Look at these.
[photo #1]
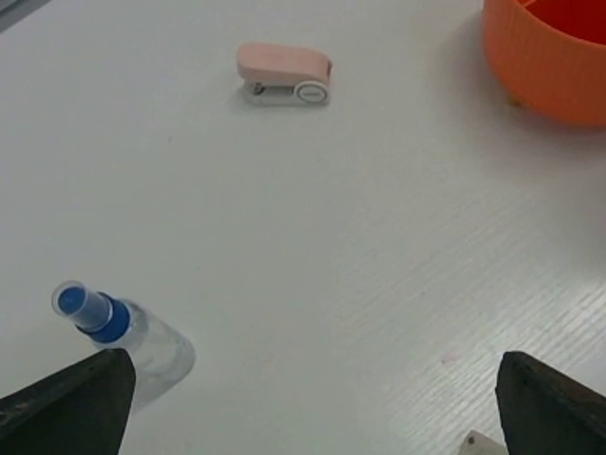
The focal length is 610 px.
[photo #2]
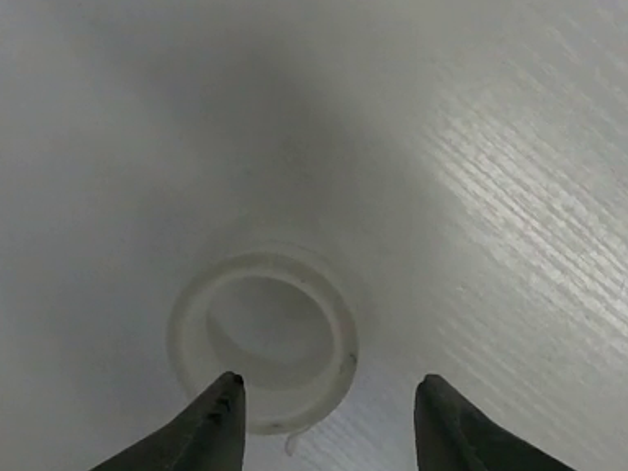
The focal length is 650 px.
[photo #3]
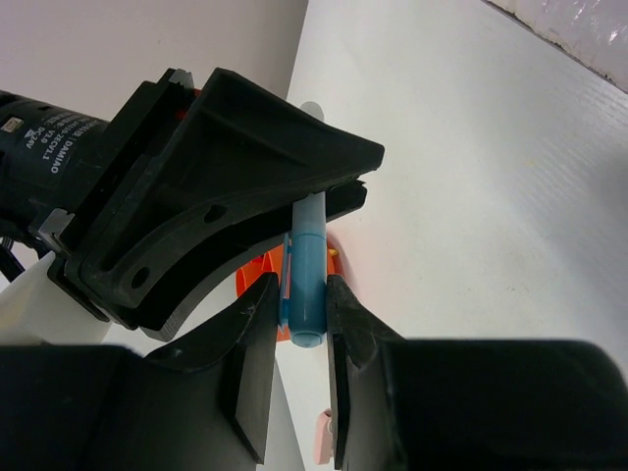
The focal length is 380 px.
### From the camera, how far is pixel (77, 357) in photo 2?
From where the picture was taken, pixel (77, 357) in photo 2 is about 7.4in away.

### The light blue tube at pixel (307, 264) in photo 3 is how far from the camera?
Looking through the camera, the light blue tube at pixel (307, 264) in photo 3 is about 5.9in away.

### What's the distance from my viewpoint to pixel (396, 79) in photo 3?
The depth of pixel (396, 79) in photo 3 is 14.2in.

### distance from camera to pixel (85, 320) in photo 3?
The depth at pixel (85, 320) in photo 3 is 5.6in.

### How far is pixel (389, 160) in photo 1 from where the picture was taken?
The camera is separated from pixel (389, 160) in photo 1 by 16.7in.

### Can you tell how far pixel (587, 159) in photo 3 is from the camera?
From the lens, pixel (587, 159) in photo 3 is about 8.0in away.

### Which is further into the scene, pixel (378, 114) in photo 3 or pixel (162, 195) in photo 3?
Of pixel (378, 114) in photo 3 and pixel (162, 195) in photo 3, the camera is farther from pixel (378, 114) in photo 3.

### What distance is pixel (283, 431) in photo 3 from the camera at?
The photo places pixel (283, 431) in photo 3 at a depth of 29.9in.

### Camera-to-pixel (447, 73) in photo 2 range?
Pixel (447, 73) in photo 2 appears at a camera distance of 6.5in.

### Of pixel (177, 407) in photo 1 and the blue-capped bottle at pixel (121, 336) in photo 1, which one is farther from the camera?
From the camera's viewpoint, the farther of the blue-capped bottle at pixel (121, 336) in photo 1 and pixel (177, 407) in photo 1 is pixel (177, 407) in photo 1.

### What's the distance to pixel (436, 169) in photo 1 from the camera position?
Pixel (436, 169) in photo 1 lies at roughly 16.3in from the camera.

